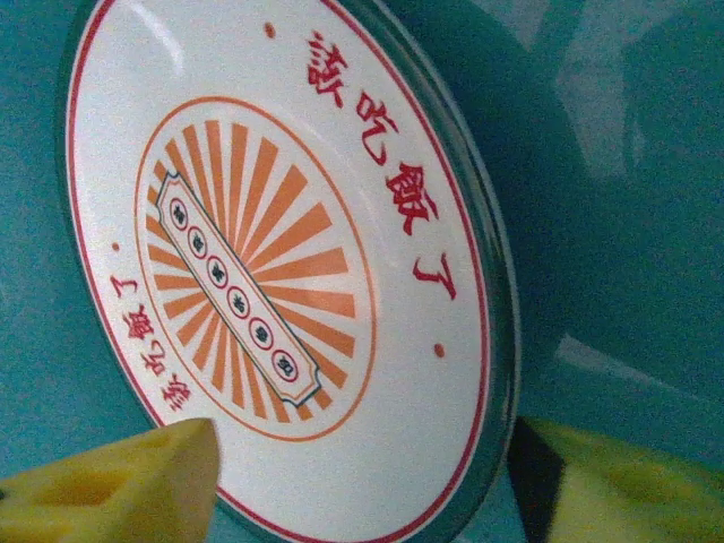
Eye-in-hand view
Prompt: What is the distance that the fingertips are from the plate at pixel column 292, row 246? (Unit: centimeters) A rough figure will do. Tell me briefly.
Response: About 5 cm straight-line.

